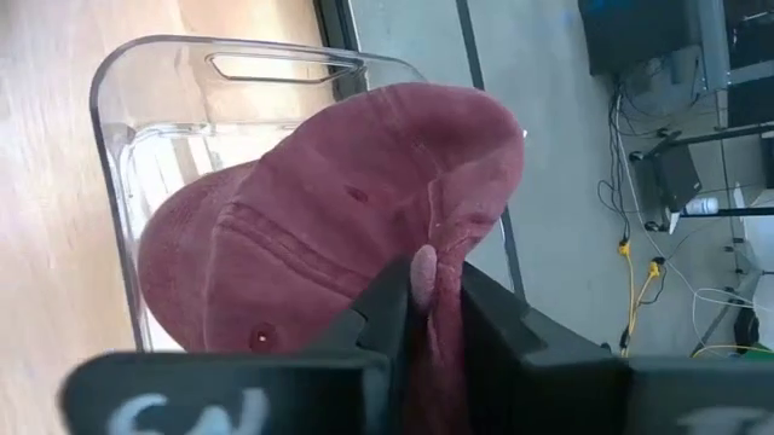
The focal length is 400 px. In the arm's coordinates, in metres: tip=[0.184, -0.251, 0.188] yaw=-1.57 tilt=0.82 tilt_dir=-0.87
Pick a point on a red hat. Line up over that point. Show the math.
Red hat: pixel (327, 242)
Spot straight below the gripper: (216, 275)
Error right in the picture ≈ -0.016 m, ignoring height (the point only appears right of the landing spot because of the viewpoint)
Error up in the picture ≈ 0.012 m
Picture right, in the arm's axes = (cos(yaw), sin(yaw)) = (cos(-1.57), sin(-1.57)) = (0.001, -1.000)
Picture up, in the arm's axes = (-sin(yaw), cos(yaw)) = (1.000, 0.001)
Move = error right · picture right + error up · picture up = -0.016 · (0.001, -1.000) + 0.012 · (1.000, 0.001) = (0.012, 0.016) m
Goal = tip + move = (0.184, -0.251) + (0.012, 0.016) = (0.196, -0.235) m
Distance to move = √(0.012² + 0.016²) = 0.02000 m
Lined up already (within 0.02 m)? 0.02000 ≥ 0.02, so no
